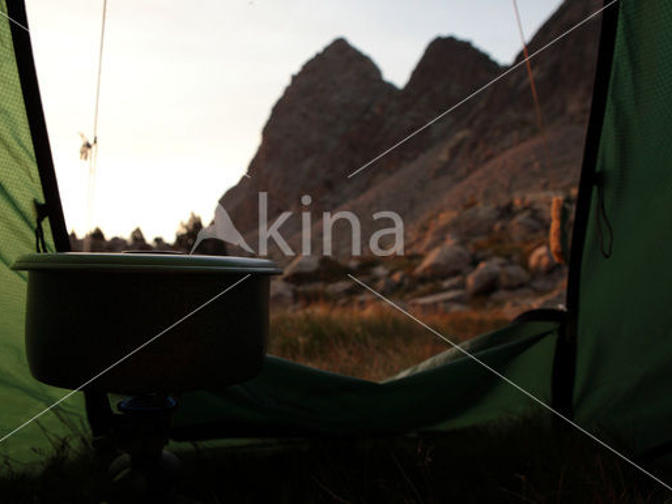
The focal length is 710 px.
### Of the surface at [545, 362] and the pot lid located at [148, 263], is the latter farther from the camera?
No

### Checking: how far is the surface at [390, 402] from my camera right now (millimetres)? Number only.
652

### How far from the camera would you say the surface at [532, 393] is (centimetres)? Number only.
67.0

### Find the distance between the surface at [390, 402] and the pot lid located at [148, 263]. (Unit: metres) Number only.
0.279

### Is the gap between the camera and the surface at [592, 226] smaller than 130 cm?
Yes

